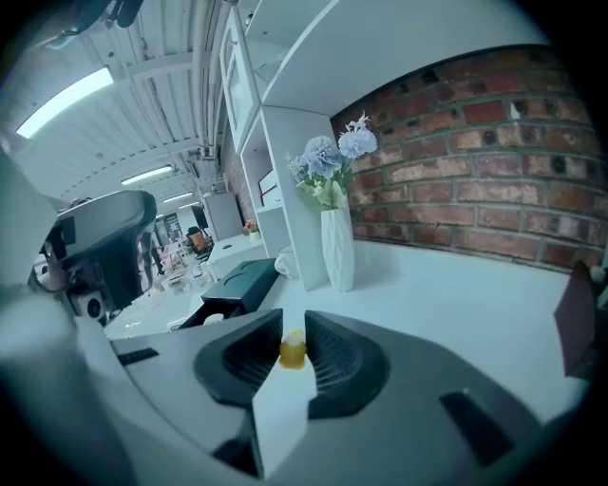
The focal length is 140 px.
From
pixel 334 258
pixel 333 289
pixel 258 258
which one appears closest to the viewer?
pixel 334 258

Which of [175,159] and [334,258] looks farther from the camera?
[175,159]

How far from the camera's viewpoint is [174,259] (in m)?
2.784

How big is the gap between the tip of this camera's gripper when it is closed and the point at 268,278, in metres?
0.359

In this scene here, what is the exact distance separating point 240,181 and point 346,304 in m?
2.098

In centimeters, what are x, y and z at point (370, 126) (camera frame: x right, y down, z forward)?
(23.3, -36.0, 34.3)

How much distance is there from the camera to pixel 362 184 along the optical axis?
454mm

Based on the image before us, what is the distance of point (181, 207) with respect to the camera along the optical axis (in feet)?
11.532

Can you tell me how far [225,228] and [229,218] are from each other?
0.178 metres

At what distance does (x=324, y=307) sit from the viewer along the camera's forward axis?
320 mm

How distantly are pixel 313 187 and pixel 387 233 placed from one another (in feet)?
1.047

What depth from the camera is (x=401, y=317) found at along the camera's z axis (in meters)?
0.226

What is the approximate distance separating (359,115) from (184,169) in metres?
4.121

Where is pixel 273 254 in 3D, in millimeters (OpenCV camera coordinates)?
(-95, 55, 619)

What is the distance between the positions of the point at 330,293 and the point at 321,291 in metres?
0.026

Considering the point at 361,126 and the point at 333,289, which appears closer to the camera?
the point at 361,126

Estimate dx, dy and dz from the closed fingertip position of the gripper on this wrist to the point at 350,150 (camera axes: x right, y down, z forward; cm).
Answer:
(9.1, -19.3, 8.2)

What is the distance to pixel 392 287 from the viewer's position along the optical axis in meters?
0.314

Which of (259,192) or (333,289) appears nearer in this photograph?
(333,289)

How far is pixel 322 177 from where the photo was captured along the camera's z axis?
0.829 feet

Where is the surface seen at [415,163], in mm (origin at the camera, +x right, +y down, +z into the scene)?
(321, -209, 286)

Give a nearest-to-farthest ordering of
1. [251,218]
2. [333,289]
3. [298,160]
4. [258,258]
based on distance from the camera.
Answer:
1. [298,160]
2. [333,289]
3. [258,258]
4. [251,218]

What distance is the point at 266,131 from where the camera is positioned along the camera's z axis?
0.930 ft

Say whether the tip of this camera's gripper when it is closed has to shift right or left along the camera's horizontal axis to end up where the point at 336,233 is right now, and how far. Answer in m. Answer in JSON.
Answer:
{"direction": "right", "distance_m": 0.098}

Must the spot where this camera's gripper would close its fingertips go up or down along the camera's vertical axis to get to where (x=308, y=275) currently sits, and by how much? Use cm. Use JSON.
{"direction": "down", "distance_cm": 4.0}

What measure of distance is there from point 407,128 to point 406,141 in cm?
3.7

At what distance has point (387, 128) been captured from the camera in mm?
305
